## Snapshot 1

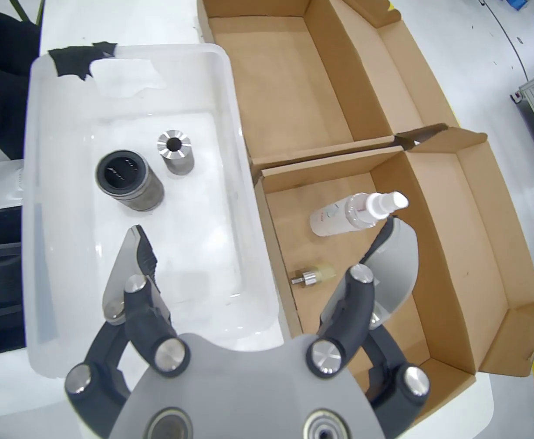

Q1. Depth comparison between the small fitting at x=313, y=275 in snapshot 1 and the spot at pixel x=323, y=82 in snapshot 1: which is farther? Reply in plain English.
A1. It's the spot at pixel x=323, y=82 in snapshot 1.

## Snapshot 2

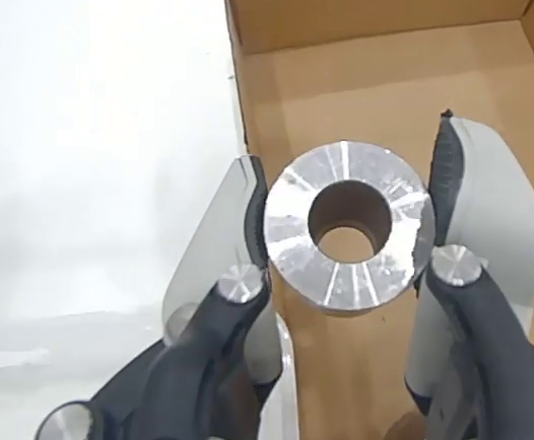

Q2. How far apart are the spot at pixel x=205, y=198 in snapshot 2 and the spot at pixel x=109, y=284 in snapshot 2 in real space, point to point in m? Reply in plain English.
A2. 0.07 m or so.

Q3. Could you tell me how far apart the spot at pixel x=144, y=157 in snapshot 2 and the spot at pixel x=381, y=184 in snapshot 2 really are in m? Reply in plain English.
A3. roughly 0.22 m

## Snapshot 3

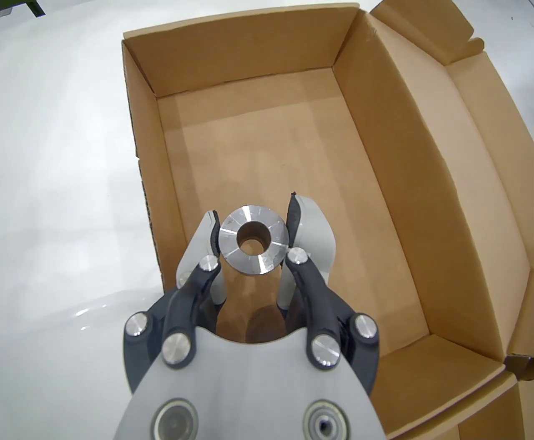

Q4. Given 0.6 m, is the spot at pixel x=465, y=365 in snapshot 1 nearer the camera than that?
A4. Yes

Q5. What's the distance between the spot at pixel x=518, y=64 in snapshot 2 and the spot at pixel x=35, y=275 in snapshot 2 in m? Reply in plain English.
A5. It's about 0.32 m.

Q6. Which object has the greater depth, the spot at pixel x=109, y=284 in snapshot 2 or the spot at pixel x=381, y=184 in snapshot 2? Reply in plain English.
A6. I think the spot at pixel x=109, y=284 in snapshot 2.

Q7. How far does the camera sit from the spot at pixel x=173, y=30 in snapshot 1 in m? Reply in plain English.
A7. Somewhere near 0.31 m.

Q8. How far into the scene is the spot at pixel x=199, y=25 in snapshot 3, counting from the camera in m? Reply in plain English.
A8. 0.15 m from the camera.

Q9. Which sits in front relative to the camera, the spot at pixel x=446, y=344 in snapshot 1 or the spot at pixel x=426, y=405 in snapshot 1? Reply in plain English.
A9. The spot at pixel x=426, y=405 in snapshot 1, I think.

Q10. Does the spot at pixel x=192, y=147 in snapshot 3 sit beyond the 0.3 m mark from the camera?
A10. No

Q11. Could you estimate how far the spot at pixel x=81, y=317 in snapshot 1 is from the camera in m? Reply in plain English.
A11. The spot at pixel x=81, y=317 in snapshot 1 sits about 0.23 m away.

